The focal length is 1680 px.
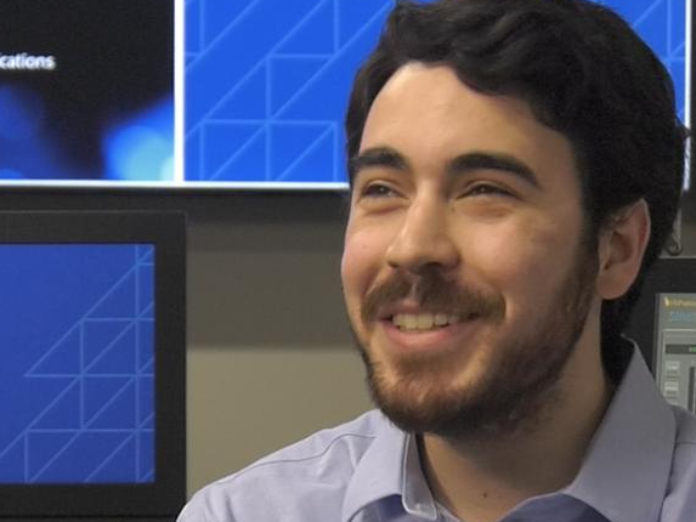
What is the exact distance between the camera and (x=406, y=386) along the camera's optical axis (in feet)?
3.97

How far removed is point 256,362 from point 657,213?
135 cm

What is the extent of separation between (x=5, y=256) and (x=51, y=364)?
123 millimetres

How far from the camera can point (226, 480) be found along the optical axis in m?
1.32

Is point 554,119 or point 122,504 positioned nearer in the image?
point 554,119

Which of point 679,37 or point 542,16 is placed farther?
point 679,37

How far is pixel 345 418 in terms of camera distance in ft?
8.65

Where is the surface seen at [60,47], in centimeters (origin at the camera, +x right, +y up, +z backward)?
(-44, 32, -256)

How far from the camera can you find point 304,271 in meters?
2.63

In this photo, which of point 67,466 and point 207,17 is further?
point 207,17

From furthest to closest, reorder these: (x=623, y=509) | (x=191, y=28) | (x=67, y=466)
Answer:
(x=191, y=28)
(x=67, y=466)
(x=623, y=509)

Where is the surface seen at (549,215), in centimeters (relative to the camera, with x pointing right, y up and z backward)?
(15, 3, -121)

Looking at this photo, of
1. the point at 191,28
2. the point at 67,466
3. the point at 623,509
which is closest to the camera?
the point at 623,509

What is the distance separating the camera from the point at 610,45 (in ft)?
4.20

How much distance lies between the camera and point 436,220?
1.19 metres

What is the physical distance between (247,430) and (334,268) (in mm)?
287

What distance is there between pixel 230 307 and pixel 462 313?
4.78 feet

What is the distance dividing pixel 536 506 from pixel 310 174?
1439 mm

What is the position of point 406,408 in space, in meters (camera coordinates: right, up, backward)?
(0.04, -0.11, -1.20)

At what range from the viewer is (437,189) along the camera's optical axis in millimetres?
1203

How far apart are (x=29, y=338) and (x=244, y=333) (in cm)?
91

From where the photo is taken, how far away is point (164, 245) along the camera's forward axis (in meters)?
1.77

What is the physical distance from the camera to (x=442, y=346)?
1.19 meters
